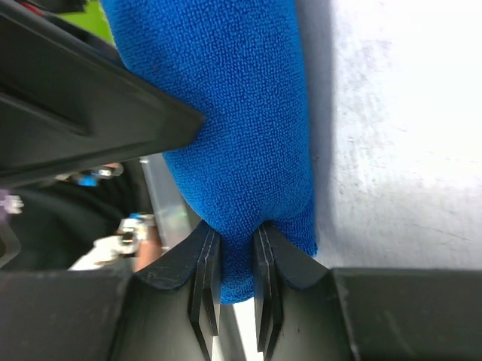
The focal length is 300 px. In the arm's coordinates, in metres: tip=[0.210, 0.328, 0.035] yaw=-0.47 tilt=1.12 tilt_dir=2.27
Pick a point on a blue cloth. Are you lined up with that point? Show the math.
Blue cloth: pixel (227, 56)
Spot straight below the gripper: (290, 199)
Offset right in the image ≈ 0.015 m (measured in the arm's xy plane; from this camera angle, the point appears left of the landing spot)
Offset up in the image ≈ 0.077 m
Image right, in the arm's axes = (cos(yaw), sin(yaw)) = (cos(-0.47), sin(-0.47)) = (0.892, -0.453)
Image up, in the arm's axes = (-sin(yaw), cos(yaw)) = (0.453, 0.892)
Move = offset right * image right + offset up * image up = 0.015 * (0.892, -0.453) + 0.077 * (0.453, 0.892) = (0.048, 0.062) m
Goal = tip + move = (0.210, 0.328) + (0.048, 0.062) = (0.258, 0.390) m
Length of the move = sqrt(0.048^2 + 0.062^2) = 0.078 m
Lined up (within 0.02 m)? 0.078 >= 0.02, so no
